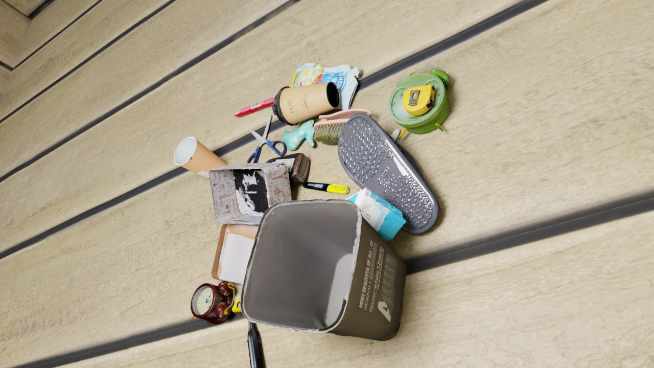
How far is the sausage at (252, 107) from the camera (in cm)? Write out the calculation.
Opposite edges: (234, 115), (274, 101)
True size parallel to the image plane ≈ 11.3 cm
Size in the image = √((274 - 234)² + (115 - 101)²) = 42 px
Focal length ≈ 470 px
Depth = focal length × true size / size in the image = 470 × 11.3 / 42 = 126.5 cm
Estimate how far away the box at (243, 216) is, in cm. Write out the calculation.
Opposite edges: (240, 163), (240, 284)
True size parallel to the image plane ≈ 26.5 cm
Size in the image = 284 - 163 = 121 px
Depth = focal length × true size / size in the image = 470 × 26.5 / 121 = 102.9 cm
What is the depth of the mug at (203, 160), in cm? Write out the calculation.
Opposite edges: (185, 138), (221, 166)
True size parallel to the image plane ≈ 11.7 cm
Size in the image = √((221 - 185)² + (166 - 138)²) = 46 px
Depth = focal length × true size / size in the image = 470 × 11.7 / 46 = 119.5 cm
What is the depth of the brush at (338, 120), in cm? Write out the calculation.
Opposite edges: (313, 128), (372, 114)
True size parallel to the image plane ≈ 13.1 cm
Size in the image = √((372 - 313)² + (128 - 114)²) = 61 px
Depth = focal length × true size / size in the image = 470 × 13.1 / 61 = 100.9 cm
